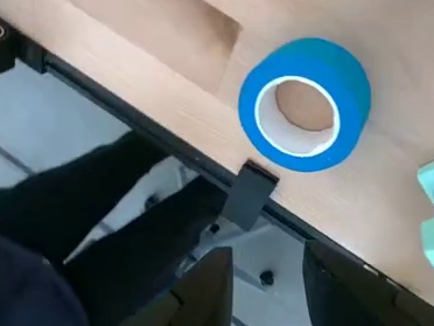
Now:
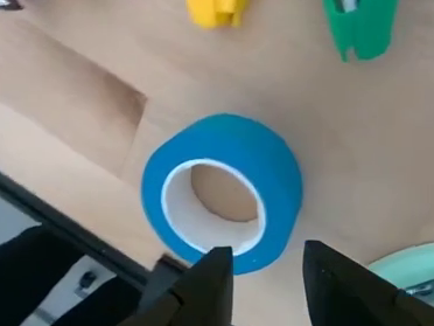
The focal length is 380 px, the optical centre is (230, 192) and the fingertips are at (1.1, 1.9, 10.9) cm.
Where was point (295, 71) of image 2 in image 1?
out of view
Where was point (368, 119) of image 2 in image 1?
[433, 40]
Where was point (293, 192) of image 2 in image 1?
[363, 105]
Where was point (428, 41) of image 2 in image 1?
out of view
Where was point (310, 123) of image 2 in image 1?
[383, 44]
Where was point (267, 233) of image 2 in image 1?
[339, 138]
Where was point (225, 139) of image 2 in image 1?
[311, 59]
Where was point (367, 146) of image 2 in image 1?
[431, 63]
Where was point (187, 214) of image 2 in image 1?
[273, 124]
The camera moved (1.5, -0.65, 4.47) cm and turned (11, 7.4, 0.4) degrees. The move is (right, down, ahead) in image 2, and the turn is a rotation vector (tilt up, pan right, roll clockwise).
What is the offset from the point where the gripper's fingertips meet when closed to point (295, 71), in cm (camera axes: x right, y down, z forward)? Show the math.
In image 1: out of view, so can't triangulate
Estimated depth ~ 13.8 cm
Right of the camera = (x - centre x) * depth / focal length = (295 - 230) * 13.8 / 380 = 2.4 cm
Down from the camera = (y - centre y) * depth / focal length = (71 - 192) * 13.8 / 380 = -4.4 cm
From the fingertips = (right, down, depth) - fingertips = (2.4, -4.4, 13.8) - (1.1, 1.9, 10.9) = (1.3, -6.3, 2.9) cm
If I closed now, would that point be between the fingertips? no
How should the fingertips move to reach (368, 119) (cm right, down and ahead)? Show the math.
In image 1: (433, 40)
Lens distortion: small
Corrected for the turn = (433, 40) rotated by (-11, -7.4, -0.4) degrees = (364, 124)
Parallax in y = 124 - 119 = 5 px, too small to triangulate
Estimated depth ~ 13.7 cm
Right of the camera = (x - centre x) * depth / focal length = (368 - 230) * 13.7 / 380 = 5.0 cm
Down from the camera = (y - centre y) * depth / focal length = (119 - 192) * 13.7 / 380 = -2.6 cm
From the fingertips = (right, down, depth) - fingertips = (5.0, -2.6, 13.7) - (1.1, 1.9, 10.9) = (3.9, -4.5, 2.8) cm
If I closed now, would that point be between the fingertips? no
